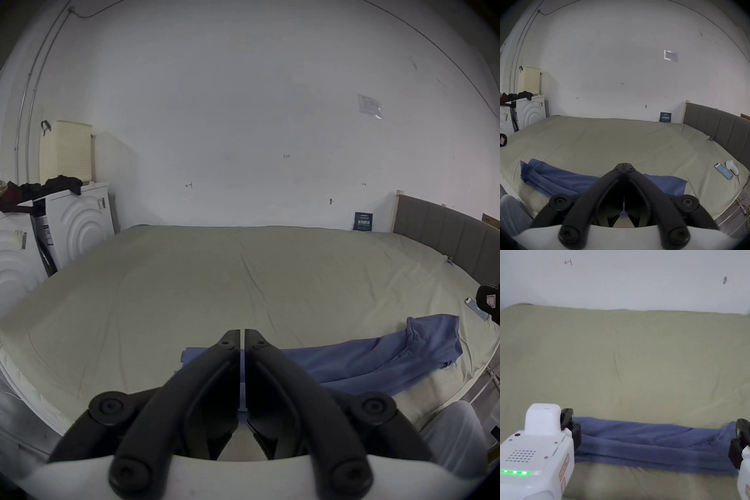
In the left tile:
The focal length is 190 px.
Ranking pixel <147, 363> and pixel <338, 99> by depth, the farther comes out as pixel <338, 99>.
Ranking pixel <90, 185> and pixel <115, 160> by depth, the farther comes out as pixel <115, 160>.
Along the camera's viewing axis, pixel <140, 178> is 1.11 meters out.
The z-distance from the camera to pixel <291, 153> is 1.09 meters.
